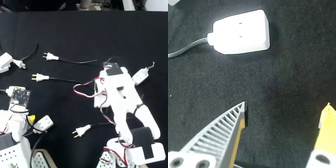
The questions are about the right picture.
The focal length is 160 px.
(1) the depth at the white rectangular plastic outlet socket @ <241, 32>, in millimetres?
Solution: It's 118 millimetres away.
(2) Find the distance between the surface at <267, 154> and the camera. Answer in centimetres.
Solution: Approximately 12.1 centimetres.
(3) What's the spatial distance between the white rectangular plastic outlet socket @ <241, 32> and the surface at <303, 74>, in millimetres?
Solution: I'd say 56 millimetres.
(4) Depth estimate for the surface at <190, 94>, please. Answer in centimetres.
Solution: The surface at <190, 94> sits about 15.2 centimetres away.
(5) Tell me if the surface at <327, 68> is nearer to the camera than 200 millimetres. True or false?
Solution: true
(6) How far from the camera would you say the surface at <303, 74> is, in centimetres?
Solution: 11.7 centimetres.
